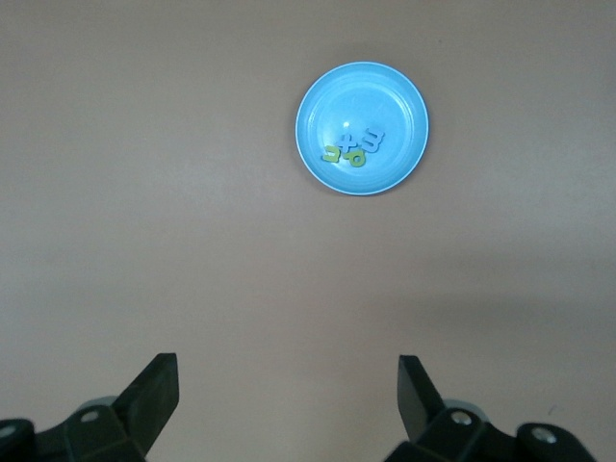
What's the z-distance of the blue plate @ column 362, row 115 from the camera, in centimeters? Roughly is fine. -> approx. 58 centimeters
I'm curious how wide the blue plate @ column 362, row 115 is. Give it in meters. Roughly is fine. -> approx. 0.20 meters
